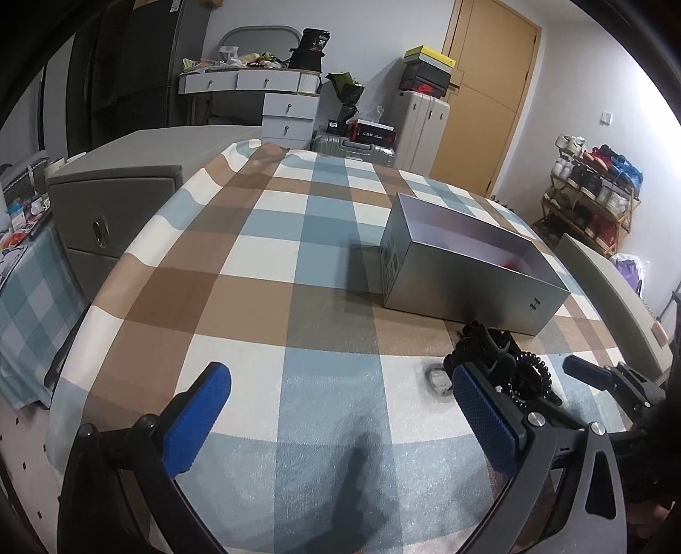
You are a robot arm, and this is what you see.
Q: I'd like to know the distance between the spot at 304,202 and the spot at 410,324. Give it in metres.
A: 0.216m
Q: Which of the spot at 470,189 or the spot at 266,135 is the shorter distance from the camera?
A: the spot at 266,135
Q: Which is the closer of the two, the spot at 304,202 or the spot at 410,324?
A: the spot at 410,324
